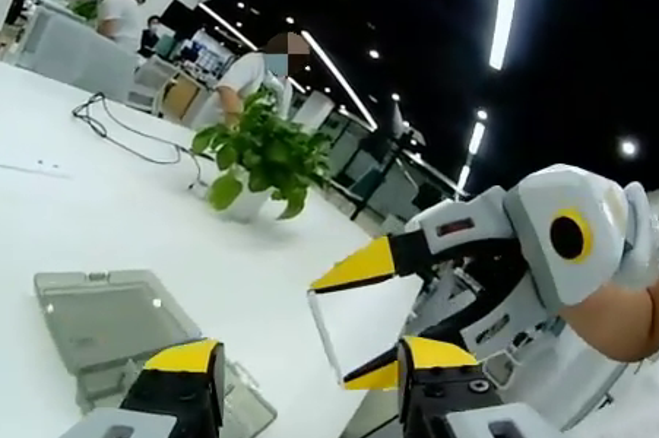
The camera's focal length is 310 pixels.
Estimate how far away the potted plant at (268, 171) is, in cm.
75.1
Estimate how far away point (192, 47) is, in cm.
492.4
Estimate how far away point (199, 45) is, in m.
4.986
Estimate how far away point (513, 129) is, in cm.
344.7
